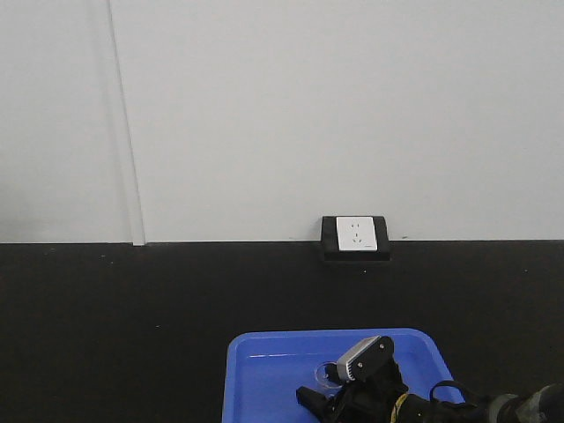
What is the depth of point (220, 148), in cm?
95.1
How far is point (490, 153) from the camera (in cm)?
97.1
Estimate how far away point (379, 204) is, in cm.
101.2
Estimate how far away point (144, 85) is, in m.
0.90
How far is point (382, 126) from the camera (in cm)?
93.7
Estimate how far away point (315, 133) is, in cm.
94.0
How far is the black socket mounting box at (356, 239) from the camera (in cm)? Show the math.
Edge pixels: (356, 216), (356, 262)
Actual size ≈ 11.0 cm
Size in the image = 262 - 216 = 46 px
Focal length ≈ 430 px
Distance from the camera = focal length × actual size / size in the image = 430 × 11.0 / 46 = 102.8 cm
